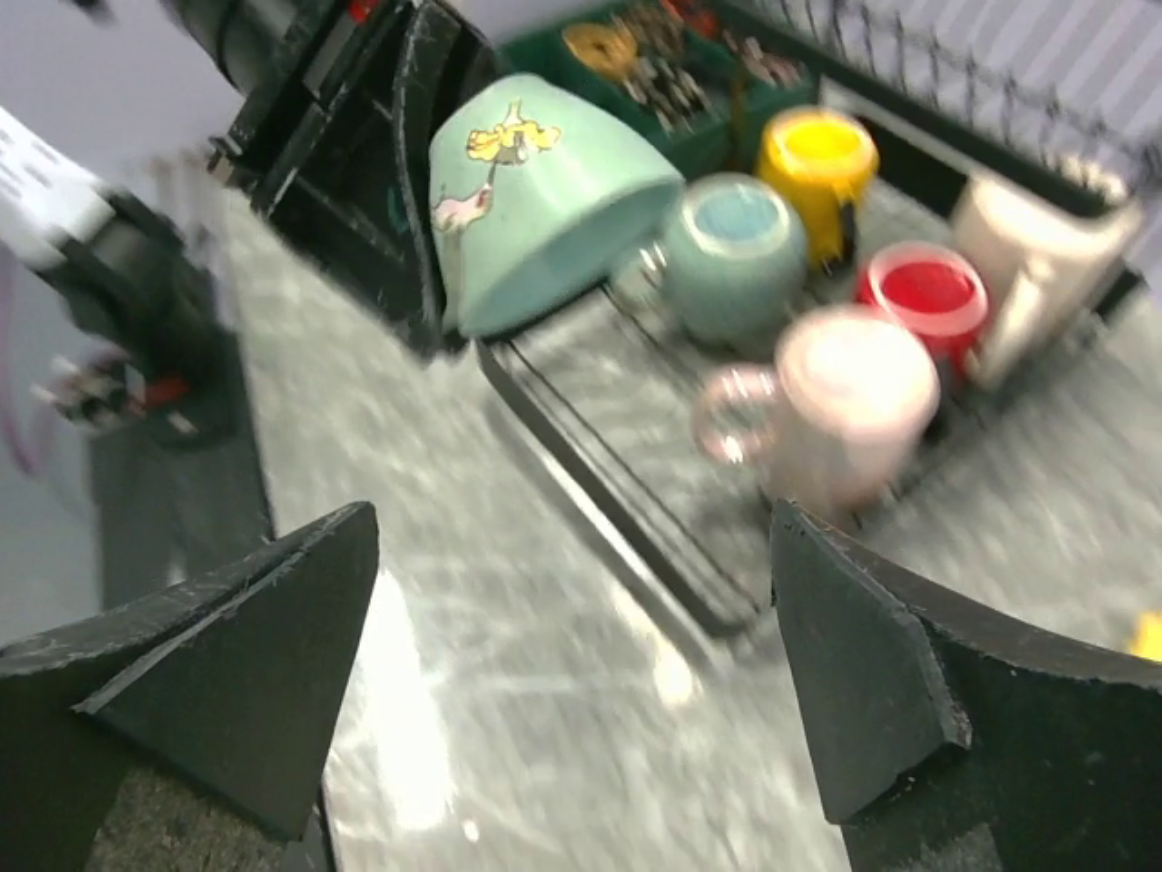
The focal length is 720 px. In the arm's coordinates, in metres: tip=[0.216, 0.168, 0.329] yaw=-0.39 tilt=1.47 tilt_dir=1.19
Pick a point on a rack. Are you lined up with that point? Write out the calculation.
Rack: at (603, 382)
Going straight down, the gripper lands at: (622, 774)
Offset right in the picture ≈ -0.011 m
Offset up in the picture ≈ 0.284 m
Picture right, in the arm's axes = (cos(yaw), sin(yaw)) = (cos(-0.39), sin(-0.39)) = (0.925, -0.380)
Picture up, in the arm's axes = (-sin(yaw), cos(yaw)) = (0.380, 0.925)
Move = offset right × picture right + offset up × picture up = -0.011 × (0.925, -0.380) + 0.284 × (0.380, 0.925) = (0.098, 0.267) m
Target = tip + move = (0.216, 0.168) + (0.098, 0.267) = (0.314, 0.435) m
Length of the move = √(0.098² + 0.267²) = 0.284 m
Lined up (within 0.02 m)? 0.284 ≥ 0.02, so no
